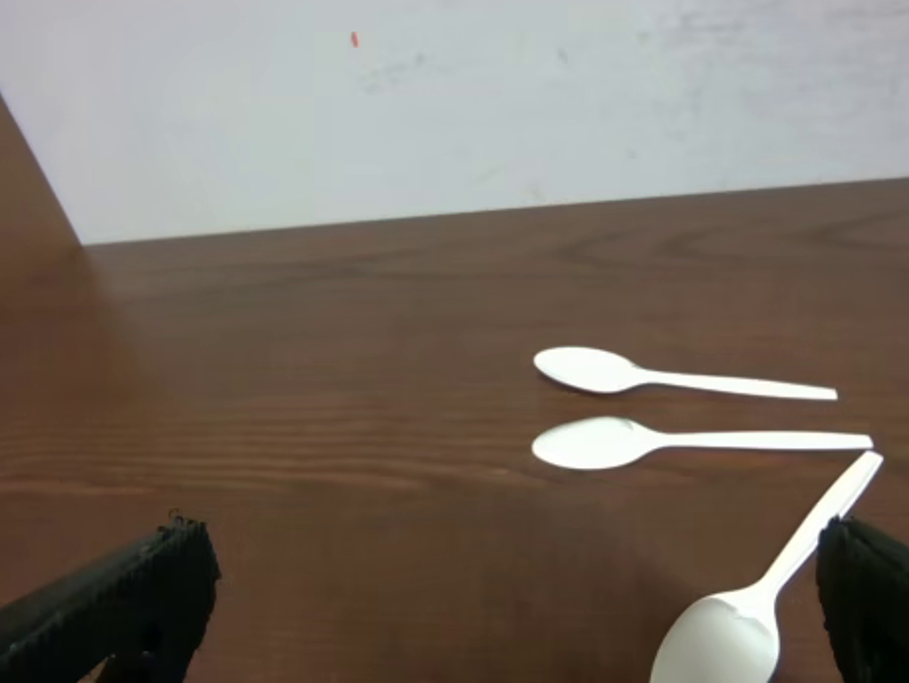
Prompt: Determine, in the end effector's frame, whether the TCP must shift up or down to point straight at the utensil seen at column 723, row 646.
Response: Down

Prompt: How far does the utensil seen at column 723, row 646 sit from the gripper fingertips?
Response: 18.8cm

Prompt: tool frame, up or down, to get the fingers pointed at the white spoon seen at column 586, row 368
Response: Down

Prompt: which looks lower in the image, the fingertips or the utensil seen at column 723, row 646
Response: The utensil seen at column 723, row 646

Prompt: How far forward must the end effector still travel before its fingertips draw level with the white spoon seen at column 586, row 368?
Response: 26.4cm

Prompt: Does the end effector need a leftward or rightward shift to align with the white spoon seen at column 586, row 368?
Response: Right

